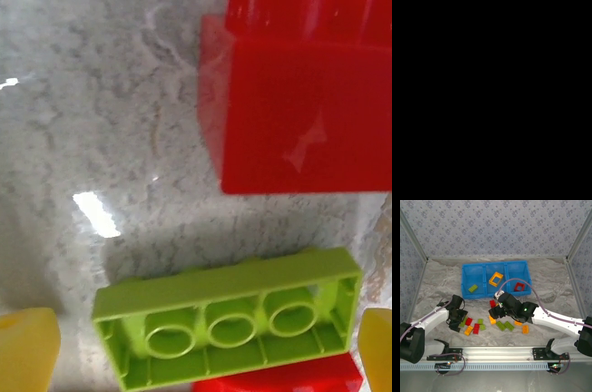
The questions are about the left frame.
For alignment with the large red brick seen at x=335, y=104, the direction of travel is right.
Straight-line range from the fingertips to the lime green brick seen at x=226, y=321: 5 mm.
